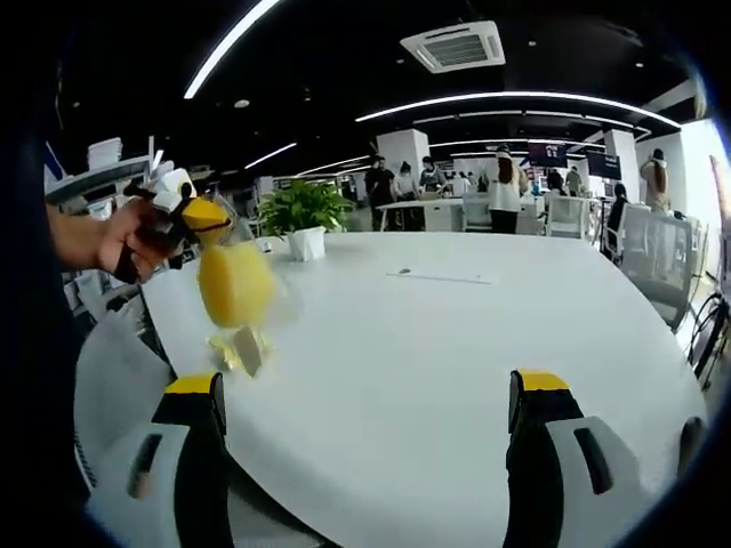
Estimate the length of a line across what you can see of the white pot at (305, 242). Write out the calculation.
Actual span ≈ 13.4 cm
Edges: (291, 248), (323, 241)
Apparent span = √((323 − 291)² + (248 − 241)²) = 33 px
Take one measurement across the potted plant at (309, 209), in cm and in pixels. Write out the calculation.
Actual span ≈ 25.7 cm
Edges: (286, 235), (331, 186)
Apparent span = √((331 − 286)² + (235 − 186)²) = 67 px
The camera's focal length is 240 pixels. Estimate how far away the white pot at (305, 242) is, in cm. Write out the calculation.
Distance = focal length × actual span ÷ apparent span = 240 × 13.4 ÷ 33 = 97.5 cm
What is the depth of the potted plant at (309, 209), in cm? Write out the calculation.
Distance = focal length × actual span ÷ apparent span = 240 × 25.7 ÷ 67 = 92.1 cm
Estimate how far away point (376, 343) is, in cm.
37.9
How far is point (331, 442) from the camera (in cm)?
20.6
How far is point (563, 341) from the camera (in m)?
0.272
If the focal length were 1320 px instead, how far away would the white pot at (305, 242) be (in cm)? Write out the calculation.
Distance = focal length × actual span ÷ apparent span = 1320 × 13.4 ÷ 33 = 536.0 cm
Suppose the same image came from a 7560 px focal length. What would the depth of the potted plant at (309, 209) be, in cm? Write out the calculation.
Distance = focal length × actual span ÷ apparent span = 7560 × 25.7 ÷ 67 = 2899.9 cm
